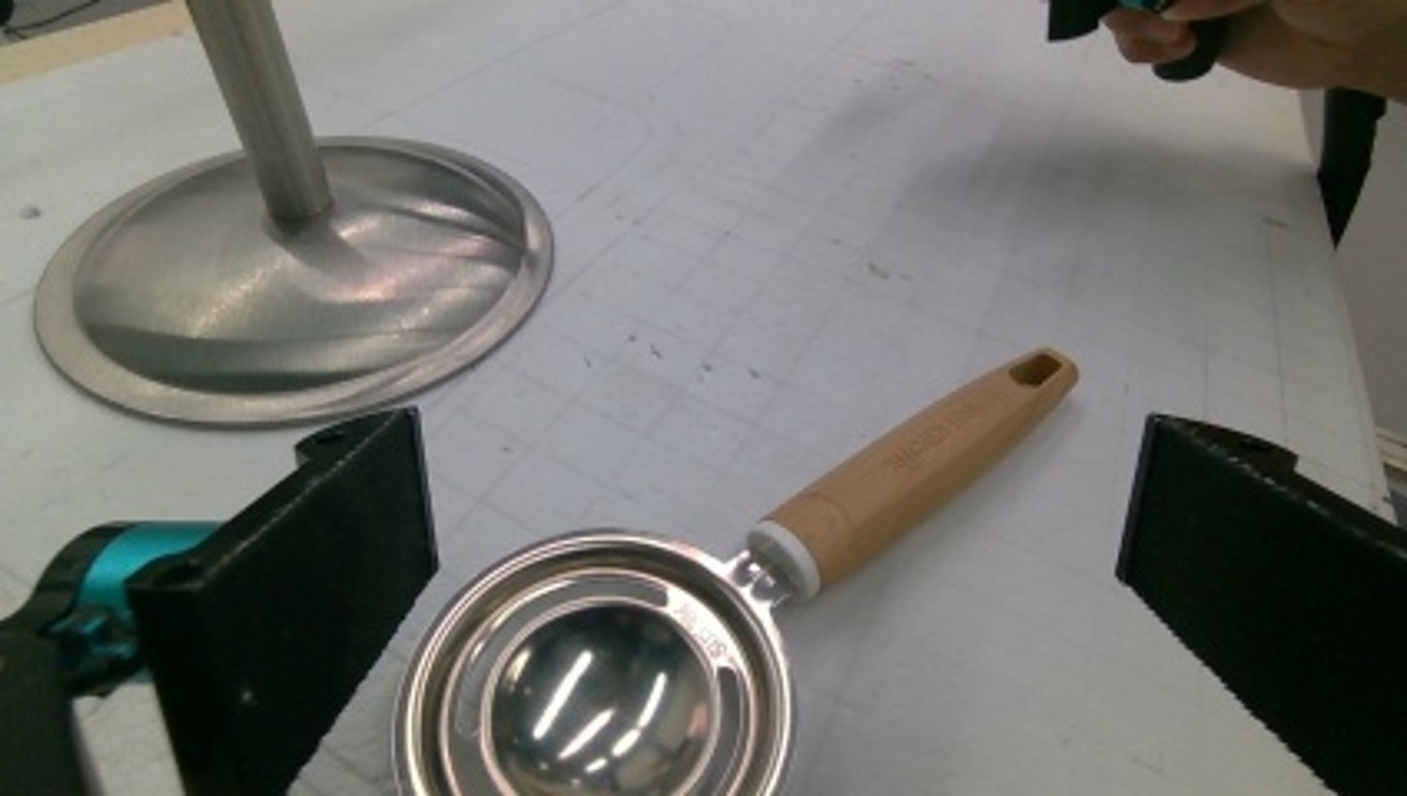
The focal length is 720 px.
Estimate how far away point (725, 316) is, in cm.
23.3
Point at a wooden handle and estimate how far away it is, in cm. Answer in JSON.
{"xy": [851, 512], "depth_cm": 16.0}
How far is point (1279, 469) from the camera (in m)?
0.074
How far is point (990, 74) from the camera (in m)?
0.402
